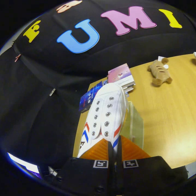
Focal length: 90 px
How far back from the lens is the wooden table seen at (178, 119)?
I'd say 24.8 centimetres.
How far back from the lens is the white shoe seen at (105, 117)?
I'd say 14.7 centimetres.
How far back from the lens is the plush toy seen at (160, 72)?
I'd say 38.5 centimetres.
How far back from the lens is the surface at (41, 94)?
I'd say 81.5 centimetres.
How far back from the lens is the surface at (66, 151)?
I'd say 76.1 centimetres.
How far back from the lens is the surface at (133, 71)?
I'd say 62.9 centimetres.
